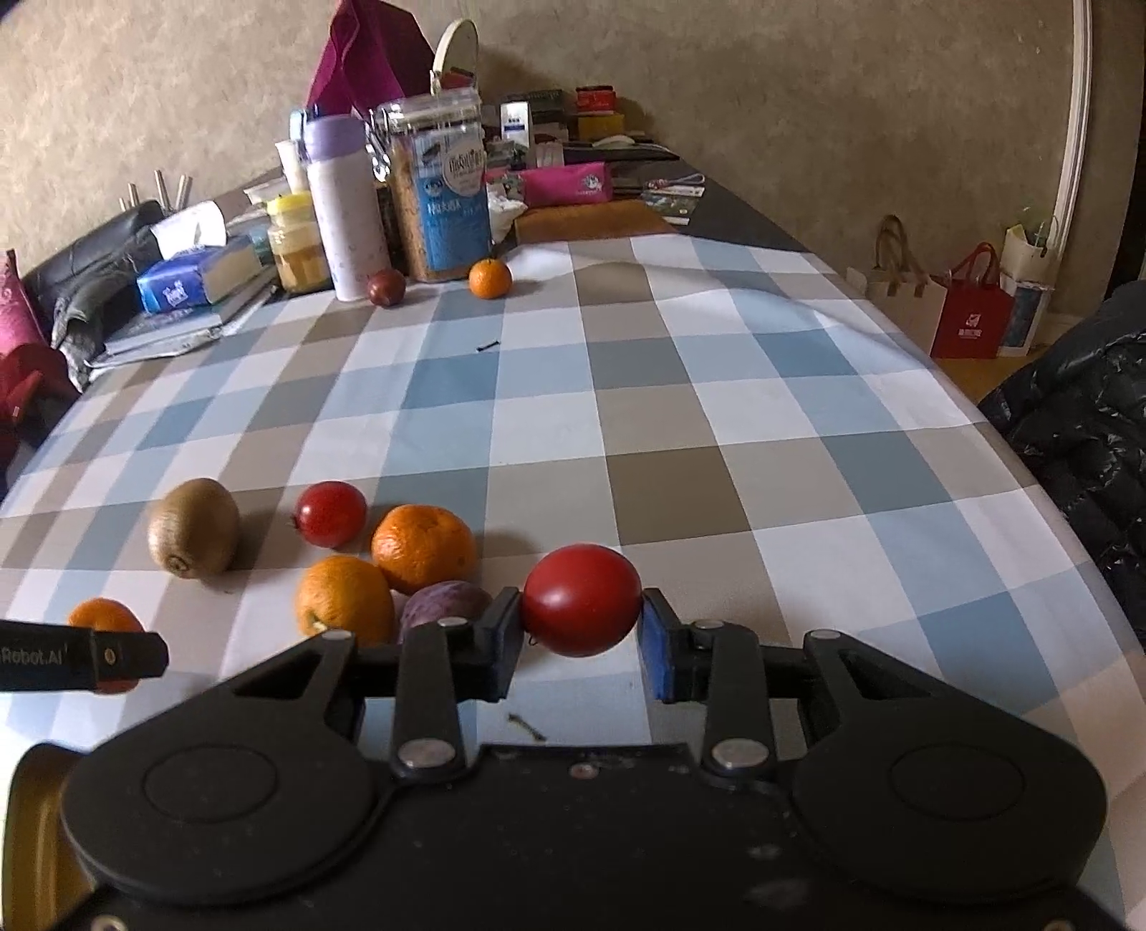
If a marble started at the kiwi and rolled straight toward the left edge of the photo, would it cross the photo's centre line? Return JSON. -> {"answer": "no"}
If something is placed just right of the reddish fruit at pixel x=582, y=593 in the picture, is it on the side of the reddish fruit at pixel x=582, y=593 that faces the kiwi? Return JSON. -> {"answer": "no"}
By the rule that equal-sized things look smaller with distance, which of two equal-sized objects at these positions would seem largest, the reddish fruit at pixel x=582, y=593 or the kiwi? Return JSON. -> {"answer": "the reddish fruit"}
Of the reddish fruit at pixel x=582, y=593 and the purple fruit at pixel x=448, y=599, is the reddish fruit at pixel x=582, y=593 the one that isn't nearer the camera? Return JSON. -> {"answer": "no"}
